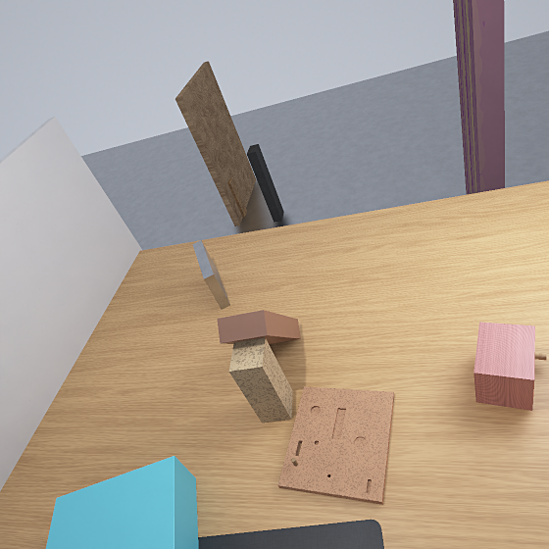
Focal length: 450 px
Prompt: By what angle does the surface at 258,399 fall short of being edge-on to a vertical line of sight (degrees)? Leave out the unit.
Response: 0

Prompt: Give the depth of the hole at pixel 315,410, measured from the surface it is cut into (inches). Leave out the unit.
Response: 0.2

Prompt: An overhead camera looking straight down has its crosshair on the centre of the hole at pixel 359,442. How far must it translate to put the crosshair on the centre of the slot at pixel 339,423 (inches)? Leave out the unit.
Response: 2.0

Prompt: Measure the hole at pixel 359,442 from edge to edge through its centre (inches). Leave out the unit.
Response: 0.8

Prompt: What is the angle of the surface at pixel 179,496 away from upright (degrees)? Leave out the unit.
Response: 0

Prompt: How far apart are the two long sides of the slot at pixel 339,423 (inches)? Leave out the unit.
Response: 0.6

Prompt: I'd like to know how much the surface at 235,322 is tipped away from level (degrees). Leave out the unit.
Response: 38

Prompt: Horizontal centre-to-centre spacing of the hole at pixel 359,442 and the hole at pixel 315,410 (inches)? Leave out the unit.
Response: 4.0

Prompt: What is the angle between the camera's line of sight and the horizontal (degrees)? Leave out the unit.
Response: 38

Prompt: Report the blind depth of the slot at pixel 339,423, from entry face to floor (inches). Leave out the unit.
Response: 0.2

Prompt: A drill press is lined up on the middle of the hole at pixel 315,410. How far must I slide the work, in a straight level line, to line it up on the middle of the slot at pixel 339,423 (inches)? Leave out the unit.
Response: 2.0

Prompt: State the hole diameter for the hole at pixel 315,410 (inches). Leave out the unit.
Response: 0.7

